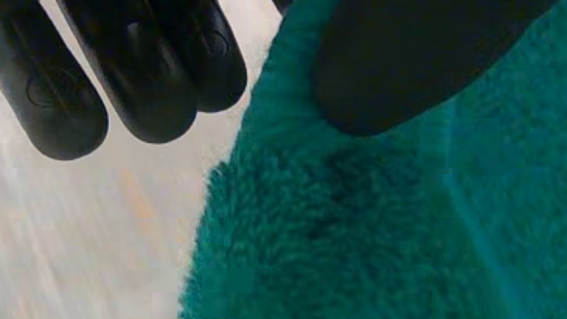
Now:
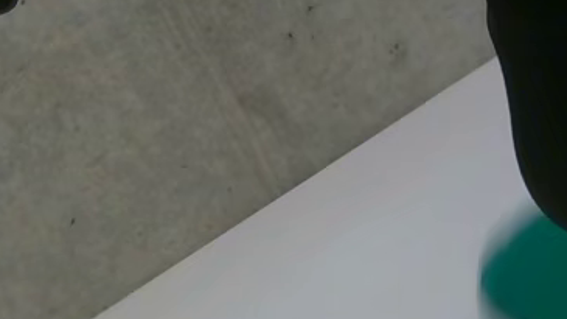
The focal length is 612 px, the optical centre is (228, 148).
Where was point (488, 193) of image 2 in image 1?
out of view
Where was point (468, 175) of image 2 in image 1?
out of view
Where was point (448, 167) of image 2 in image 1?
out of view
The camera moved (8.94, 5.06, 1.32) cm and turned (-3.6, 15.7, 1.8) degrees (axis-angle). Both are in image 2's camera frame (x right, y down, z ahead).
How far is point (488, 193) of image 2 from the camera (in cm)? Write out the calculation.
In image 1: out of view, so can't triangulate
Depth ≈ 44.3 cm
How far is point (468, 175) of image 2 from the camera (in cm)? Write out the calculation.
In image 1: out of view, so can't triangulate
Depth ≈ 48.9 cm
